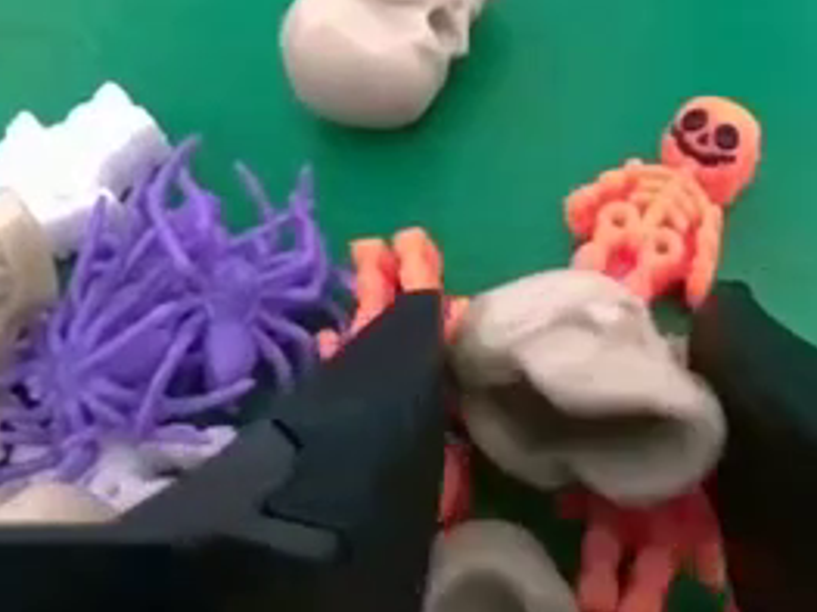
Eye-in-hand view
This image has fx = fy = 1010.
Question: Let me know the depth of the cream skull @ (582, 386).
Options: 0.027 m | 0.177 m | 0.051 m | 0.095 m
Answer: 0.095 m

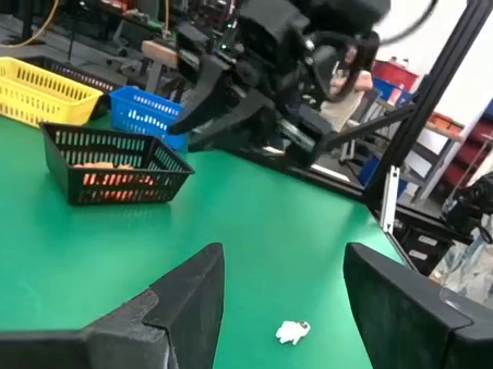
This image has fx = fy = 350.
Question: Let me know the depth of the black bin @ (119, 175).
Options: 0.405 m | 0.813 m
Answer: 0.405 m

